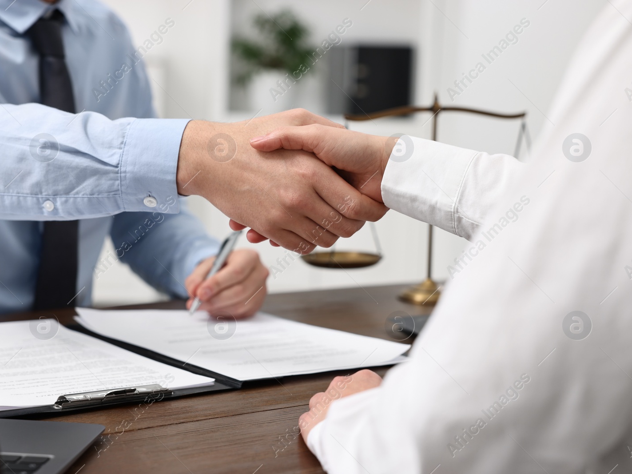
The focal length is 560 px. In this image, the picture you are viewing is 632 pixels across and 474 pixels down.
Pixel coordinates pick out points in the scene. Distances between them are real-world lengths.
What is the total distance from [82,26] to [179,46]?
254 cm

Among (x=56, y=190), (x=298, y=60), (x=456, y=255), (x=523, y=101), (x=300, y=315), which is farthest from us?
(x=298, y=60)

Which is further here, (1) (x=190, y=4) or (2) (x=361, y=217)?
(1) (x=190, y=4)

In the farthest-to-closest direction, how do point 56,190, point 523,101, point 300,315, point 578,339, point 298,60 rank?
point 298,60 → point 523,101 → point 300,315 → point 56,190 → point 578,339

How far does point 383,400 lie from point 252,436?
165 mm

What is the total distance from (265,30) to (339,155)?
3027 millimetres

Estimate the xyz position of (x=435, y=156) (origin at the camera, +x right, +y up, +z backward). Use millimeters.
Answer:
(161, 109, -758)

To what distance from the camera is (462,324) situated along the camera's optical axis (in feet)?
1.33

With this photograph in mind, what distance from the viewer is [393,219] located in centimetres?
350

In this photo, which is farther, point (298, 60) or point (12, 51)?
point (298, 60)

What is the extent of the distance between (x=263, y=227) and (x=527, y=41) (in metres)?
1.85

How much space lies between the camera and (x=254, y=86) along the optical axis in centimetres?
362

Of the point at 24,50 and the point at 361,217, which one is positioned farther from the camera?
the point at 24,50

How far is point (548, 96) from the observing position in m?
2.19

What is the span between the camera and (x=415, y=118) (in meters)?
3.58

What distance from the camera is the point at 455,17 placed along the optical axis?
3.06 meters

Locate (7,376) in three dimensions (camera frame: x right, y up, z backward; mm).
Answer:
(-368, -166, -664)

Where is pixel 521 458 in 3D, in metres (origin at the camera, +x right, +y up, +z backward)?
(0.15, -0.17, -0.42)

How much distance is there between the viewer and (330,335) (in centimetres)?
89

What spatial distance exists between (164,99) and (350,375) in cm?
333

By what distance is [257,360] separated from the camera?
0.76 metres

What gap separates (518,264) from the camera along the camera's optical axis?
40cm

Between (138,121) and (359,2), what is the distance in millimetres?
3226
